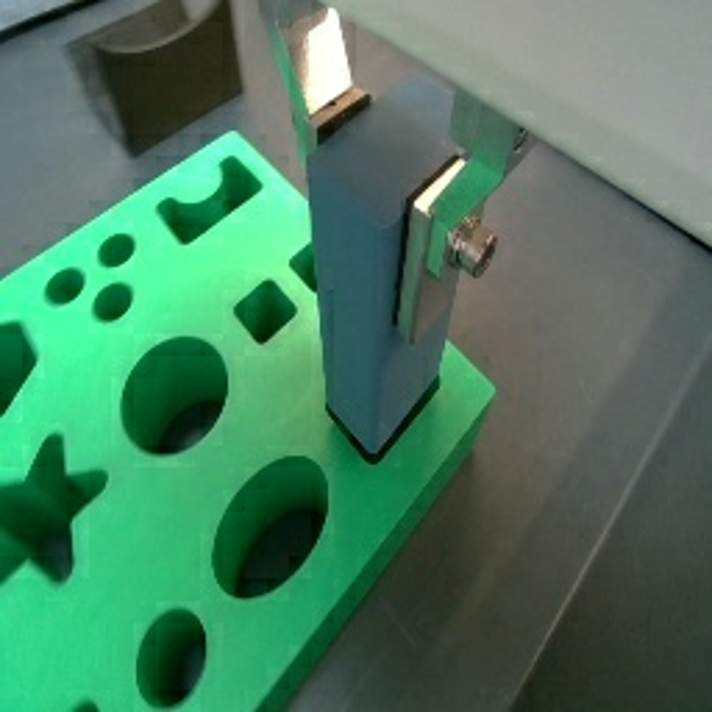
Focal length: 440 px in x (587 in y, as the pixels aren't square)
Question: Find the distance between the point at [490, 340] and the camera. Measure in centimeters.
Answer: 29 cm.

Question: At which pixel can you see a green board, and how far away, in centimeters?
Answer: [168, 529], 18 cm

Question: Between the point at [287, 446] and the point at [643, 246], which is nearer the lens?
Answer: The point at [287, 446].

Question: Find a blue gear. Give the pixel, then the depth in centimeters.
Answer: I can't answer that: there isn't a blue gear in the photo.

